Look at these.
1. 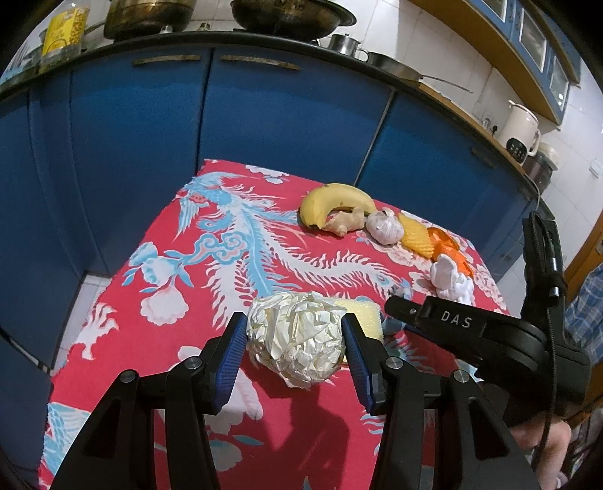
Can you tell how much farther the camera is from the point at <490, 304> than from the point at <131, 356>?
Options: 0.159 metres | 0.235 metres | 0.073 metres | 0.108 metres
0.159 metres
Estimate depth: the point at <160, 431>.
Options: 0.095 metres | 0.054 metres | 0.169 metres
0.095 metres
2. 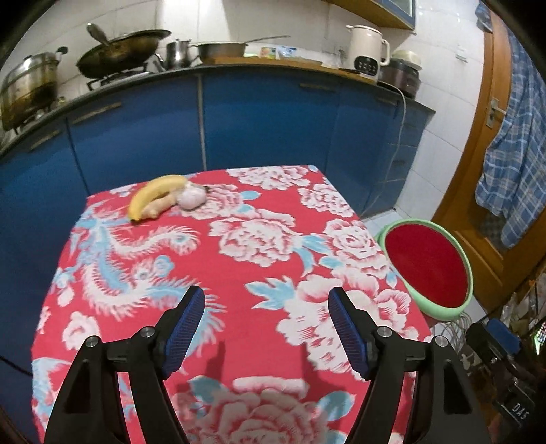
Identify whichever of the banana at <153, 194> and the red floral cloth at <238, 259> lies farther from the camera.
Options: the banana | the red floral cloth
the banana
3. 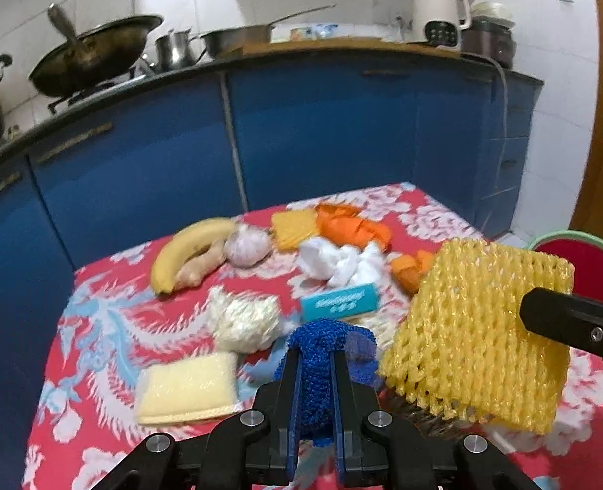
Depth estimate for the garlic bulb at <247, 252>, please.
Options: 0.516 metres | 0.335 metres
0.335 metres
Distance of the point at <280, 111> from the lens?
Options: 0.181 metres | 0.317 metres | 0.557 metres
0.557 metres
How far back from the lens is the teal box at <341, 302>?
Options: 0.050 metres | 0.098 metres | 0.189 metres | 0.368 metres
0.189 metres
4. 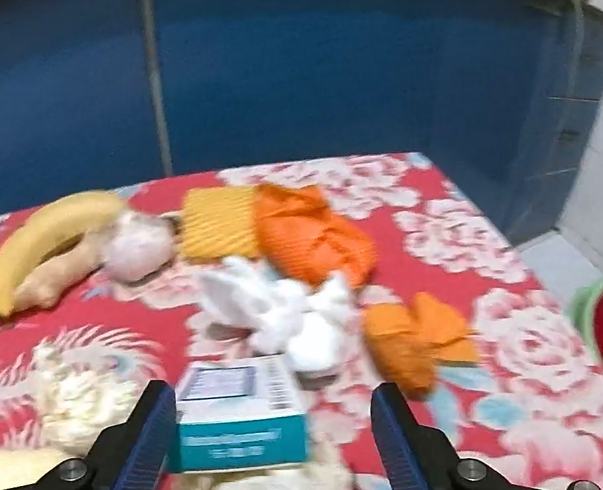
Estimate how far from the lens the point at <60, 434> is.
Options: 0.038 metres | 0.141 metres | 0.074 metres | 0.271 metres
0.141 metres
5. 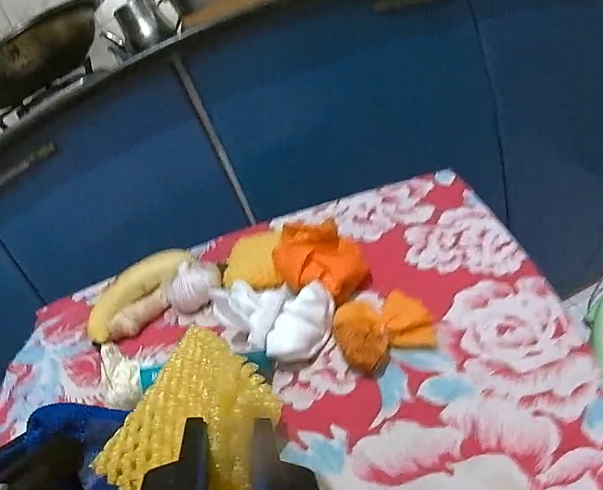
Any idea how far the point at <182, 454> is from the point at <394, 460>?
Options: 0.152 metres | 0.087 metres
0.152 metres
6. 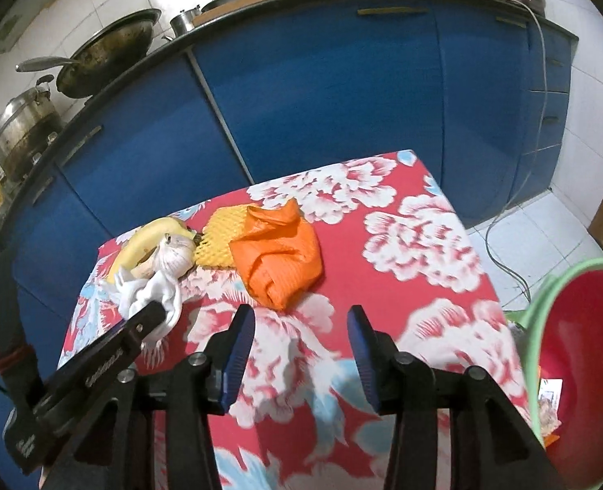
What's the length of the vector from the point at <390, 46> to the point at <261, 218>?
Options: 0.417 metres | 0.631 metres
0.417 metres
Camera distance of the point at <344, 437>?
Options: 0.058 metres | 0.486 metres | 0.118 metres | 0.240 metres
0.118 metres
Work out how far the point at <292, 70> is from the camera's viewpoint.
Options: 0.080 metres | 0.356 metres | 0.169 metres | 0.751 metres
0.356 metres
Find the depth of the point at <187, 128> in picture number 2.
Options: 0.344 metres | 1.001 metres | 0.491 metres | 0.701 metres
0.491 metres
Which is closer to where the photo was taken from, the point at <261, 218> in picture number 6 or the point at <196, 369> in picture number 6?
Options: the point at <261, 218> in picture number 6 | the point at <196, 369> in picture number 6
the point at <196, 369> in picture number 6
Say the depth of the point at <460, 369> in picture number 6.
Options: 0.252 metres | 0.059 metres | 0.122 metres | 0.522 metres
0.122 metres
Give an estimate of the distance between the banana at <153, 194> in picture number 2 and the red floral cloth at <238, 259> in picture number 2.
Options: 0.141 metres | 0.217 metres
0.217 metres
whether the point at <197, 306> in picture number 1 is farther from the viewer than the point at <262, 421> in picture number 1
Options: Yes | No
Yes
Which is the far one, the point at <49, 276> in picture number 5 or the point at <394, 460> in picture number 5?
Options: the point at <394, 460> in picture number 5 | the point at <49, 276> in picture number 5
the point at <49, 276> in picture number 5
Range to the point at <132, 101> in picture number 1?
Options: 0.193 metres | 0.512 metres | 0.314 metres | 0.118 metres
0.314 metres
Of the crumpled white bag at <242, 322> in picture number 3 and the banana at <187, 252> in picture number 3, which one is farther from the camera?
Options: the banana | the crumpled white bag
the banana
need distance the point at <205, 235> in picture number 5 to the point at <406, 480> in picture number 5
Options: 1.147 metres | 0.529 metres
0.529 metres
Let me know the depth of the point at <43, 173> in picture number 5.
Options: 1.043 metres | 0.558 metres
0.558 metres
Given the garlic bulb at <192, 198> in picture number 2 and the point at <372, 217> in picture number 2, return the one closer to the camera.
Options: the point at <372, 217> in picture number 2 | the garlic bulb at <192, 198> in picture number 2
the garlic bulb at <192, 198> in picture number 2
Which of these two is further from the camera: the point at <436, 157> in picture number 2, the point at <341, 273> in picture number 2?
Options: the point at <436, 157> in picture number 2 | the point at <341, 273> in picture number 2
the point at <436, 157> in picture number 2
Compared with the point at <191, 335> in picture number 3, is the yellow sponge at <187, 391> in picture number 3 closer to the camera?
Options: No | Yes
Yes
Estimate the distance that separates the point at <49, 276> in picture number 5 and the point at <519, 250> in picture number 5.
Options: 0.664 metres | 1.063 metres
0.664 metres
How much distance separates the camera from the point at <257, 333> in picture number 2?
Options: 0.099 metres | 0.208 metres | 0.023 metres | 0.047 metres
0.208 metres
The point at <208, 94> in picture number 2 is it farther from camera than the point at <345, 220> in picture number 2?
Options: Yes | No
Yes
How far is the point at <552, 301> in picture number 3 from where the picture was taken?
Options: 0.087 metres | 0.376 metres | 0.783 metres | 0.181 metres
0.087 metres
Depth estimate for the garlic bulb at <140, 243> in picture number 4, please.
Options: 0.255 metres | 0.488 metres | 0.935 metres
0.255 metres
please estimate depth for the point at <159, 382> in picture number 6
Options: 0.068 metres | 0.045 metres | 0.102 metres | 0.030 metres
0.068 metres
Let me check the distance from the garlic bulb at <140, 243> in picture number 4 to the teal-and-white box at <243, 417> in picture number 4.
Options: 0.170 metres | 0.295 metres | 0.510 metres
0.170 metres
